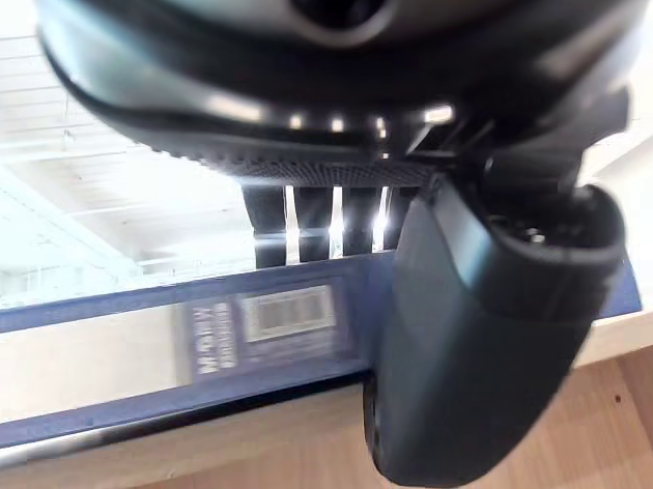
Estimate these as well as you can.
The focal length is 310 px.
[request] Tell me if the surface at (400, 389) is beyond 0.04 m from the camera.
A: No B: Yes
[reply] B
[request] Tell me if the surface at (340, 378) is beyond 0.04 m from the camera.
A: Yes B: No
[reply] A
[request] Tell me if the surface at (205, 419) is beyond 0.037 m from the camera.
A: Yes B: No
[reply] A
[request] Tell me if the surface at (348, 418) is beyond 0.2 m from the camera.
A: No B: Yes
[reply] A
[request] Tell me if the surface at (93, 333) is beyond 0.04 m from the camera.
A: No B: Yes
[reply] B
